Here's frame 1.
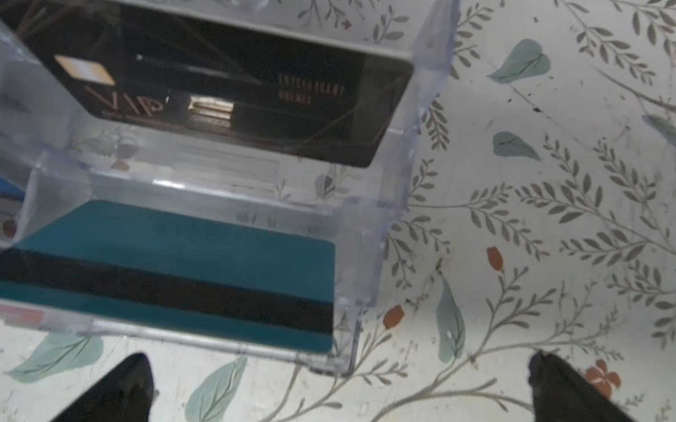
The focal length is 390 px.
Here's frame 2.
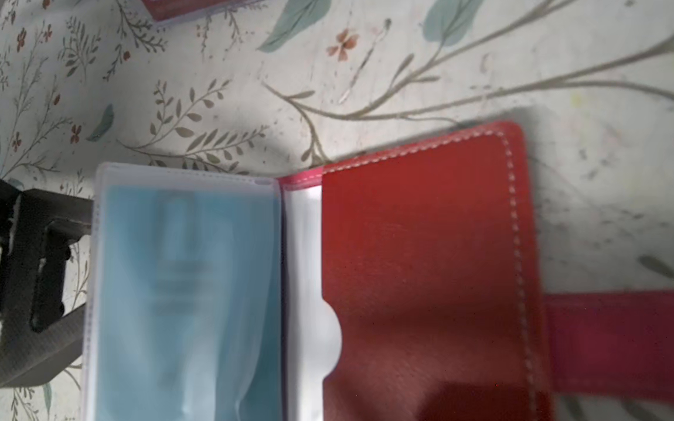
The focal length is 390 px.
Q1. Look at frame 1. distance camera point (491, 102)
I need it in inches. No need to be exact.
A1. ~7 inches.

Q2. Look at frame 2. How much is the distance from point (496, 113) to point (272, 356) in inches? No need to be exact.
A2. ~4 inches.

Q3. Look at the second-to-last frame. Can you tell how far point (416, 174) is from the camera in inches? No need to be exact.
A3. ~7 inches.

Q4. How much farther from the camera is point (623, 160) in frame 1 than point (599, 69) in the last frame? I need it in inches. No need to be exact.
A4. 3 inches.

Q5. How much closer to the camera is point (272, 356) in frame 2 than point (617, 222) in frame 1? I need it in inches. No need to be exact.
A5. 2 inches.

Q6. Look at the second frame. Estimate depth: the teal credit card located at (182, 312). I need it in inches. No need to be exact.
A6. ~4 inches.

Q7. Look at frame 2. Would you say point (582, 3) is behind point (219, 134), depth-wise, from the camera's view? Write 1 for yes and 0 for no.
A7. 0

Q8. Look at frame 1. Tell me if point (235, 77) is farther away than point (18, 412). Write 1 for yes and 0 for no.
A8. 0

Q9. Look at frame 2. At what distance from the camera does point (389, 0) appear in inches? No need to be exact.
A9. ~5 inches.

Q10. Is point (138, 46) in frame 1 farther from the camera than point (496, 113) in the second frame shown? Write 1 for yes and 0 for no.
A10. 0

